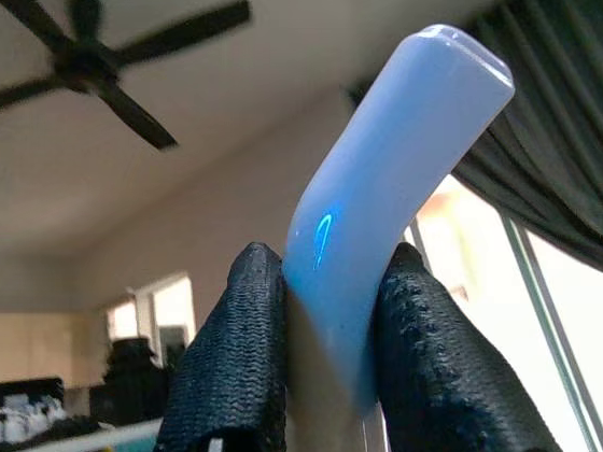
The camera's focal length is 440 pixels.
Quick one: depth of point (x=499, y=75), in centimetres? 8.3 centimetres
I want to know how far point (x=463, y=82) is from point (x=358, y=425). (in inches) 2.6 inches
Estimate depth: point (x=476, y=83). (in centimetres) 7.8 centimetres
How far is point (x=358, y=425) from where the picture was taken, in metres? 0.083 metres
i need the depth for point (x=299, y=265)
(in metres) 0.081 metres
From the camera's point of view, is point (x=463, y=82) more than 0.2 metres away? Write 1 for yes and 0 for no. 0
